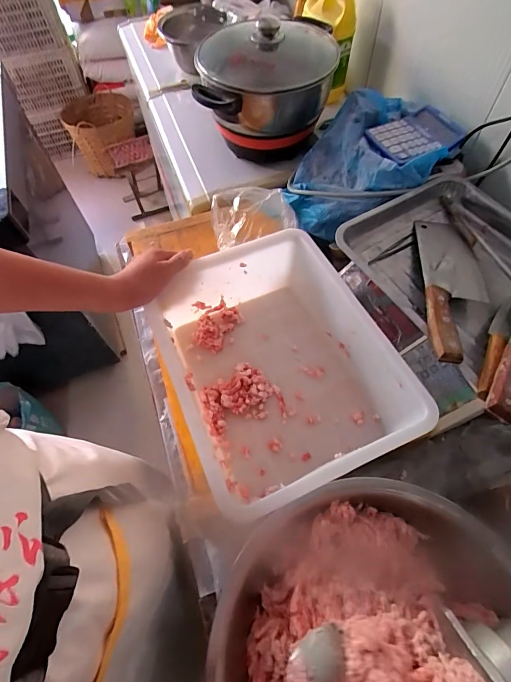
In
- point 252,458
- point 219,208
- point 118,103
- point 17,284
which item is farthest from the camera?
point 118,103

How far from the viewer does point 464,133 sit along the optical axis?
0.669 m

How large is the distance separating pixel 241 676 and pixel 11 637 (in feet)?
1.009

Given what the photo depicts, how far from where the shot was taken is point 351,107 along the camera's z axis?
0.730 metres

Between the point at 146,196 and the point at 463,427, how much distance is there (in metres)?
2.019

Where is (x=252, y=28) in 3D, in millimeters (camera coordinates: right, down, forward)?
(-6, -605, 711)

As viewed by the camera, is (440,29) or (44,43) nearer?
(440,29)

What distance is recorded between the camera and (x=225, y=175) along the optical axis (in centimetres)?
131.9

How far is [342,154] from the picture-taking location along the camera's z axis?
73.0cm

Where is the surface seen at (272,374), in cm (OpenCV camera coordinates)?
(2.8, 5.4, 59.7)

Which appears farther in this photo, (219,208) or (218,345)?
(219,208)

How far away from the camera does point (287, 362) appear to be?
0.607 m

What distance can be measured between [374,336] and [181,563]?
0.444 metres

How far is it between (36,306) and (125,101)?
220.5cm

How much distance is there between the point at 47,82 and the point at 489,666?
8.690ft

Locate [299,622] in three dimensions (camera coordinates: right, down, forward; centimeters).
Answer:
(4.5, 29.2, 38.1)

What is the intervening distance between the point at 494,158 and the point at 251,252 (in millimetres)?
480

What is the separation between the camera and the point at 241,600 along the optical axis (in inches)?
18.16

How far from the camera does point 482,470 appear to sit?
1.720 feet

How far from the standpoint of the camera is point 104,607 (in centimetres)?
32.4

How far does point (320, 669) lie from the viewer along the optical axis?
0.308m

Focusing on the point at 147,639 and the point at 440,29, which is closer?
the point at 147,639

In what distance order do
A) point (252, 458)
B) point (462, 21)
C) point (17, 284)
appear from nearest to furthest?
point (17, 284)
point (252, 458)
point (462, 21)
